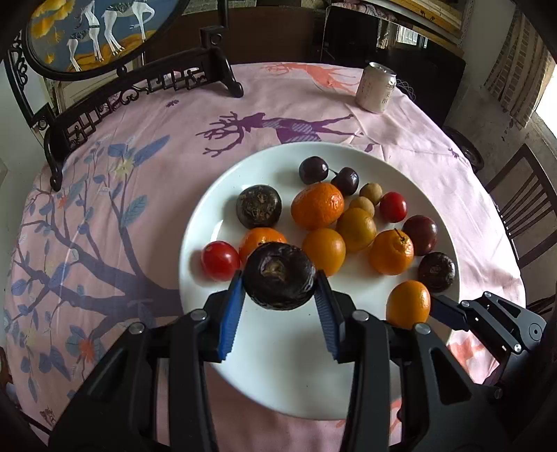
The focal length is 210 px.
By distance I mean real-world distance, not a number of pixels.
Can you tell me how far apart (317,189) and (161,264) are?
153mm

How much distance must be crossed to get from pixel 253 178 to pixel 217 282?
4.00 inches

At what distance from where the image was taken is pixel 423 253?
0.169 m

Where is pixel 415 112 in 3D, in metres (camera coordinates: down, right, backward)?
(-0.237, 0.301, -0.355)

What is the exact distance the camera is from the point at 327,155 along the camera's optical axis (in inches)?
8.73

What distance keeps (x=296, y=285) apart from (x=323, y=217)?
0.074 m

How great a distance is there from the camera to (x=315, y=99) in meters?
0.336

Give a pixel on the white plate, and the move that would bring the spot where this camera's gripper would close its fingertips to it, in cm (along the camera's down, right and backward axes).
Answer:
(195, 243), offset (-1.7, -6.4, -2.5)

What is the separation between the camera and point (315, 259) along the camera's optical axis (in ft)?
0.510

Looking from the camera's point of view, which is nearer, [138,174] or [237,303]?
[237,303]

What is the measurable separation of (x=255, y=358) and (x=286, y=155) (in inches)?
7.37

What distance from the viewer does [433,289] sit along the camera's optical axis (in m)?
0.155

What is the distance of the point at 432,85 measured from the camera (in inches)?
32.64

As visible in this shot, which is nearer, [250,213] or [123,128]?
[250,213]

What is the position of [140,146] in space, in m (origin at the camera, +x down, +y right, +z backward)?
(-0.107, -0.198, -0.248)

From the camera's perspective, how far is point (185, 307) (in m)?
0.126

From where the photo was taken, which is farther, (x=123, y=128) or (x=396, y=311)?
(x=123, y=128)

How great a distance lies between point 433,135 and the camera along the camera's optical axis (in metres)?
0.313
